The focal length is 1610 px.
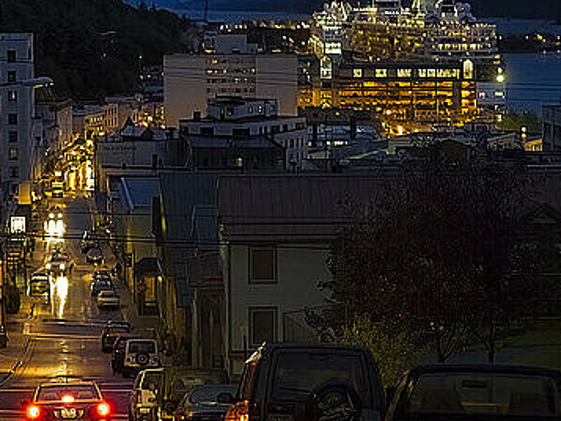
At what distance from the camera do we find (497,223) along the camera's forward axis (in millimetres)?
37147

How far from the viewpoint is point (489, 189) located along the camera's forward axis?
123ft

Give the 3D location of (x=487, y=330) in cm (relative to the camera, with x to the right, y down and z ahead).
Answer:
(499, 289, 3891)

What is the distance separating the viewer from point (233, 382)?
111ft

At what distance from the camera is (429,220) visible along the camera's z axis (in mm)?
37145

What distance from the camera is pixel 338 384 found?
18287 mm

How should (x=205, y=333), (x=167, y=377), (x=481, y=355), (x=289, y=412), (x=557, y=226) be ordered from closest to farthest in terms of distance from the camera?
(x=289, y=412) → (x=167, y=377) → (x=481, y=355) → (x=557, y=226) → (x=205, y=333)

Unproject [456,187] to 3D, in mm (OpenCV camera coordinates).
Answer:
(4126, -535, 37890)

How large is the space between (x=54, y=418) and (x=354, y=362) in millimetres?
11133

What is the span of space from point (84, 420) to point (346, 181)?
28765mm

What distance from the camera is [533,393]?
13938 mm

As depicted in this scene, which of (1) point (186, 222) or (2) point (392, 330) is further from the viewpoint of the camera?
(1) point (186, 222)

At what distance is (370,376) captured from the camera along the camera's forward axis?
1871 cm

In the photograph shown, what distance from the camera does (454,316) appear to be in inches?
1411

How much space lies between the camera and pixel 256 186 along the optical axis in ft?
186

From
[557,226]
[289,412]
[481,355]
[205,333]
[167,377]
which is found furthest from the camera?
[205,333]

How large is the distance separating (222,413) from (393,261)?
10792 millimetres

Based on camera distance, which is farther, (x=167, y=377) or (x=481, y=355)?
(x=481, y=355)

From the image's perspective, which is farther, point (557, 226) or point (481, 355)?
point (557, 226)

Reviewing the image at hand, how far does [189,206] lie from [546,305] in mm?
30071

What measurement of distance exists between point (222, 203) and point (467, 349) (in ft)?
53.9

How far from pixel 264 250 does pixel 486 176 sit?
1829cm

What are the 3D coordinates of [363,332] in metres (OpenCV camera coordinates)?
(1.83, 2.68, 35.43)
